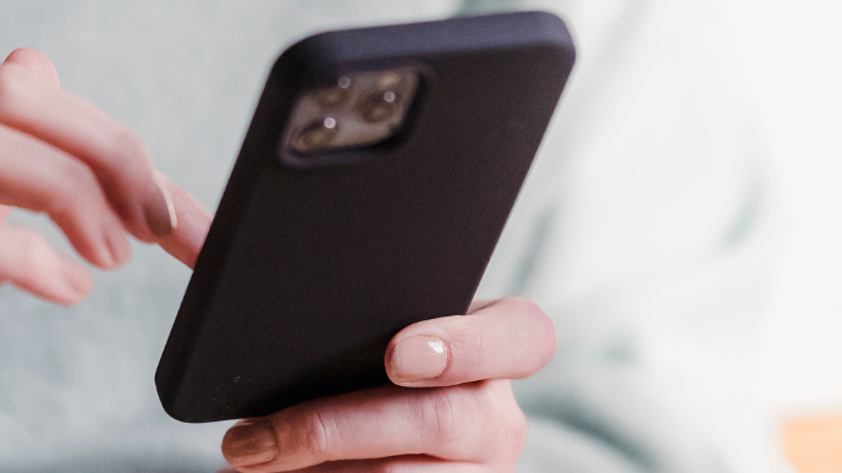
Would the smartphone at (361, 205) go between two walls 100 mm apart? Write 1 for yes and 0 for no.
Answer:
1
What would a ruler say the smartphone at (361, 205) is, lengthwise?
Answer:
I'd guess 146 mm.
What distance is the phone camera module at (351, 113) from the camera at?
Answer:
It's roughly 461 mm from the lens.
Between the phone camera module at (351, 113) and the smartphone at (361, 205), what's the distance?
Answer:
They're about 34 mm apart.
How long is the phone camera module at (351, 113), measured along its longest visible side?
Answer:
close to 38 mm
Can you tell how far the smartphone at (361, 205) is from the camera?
Answer:
Depth: 488 mm.
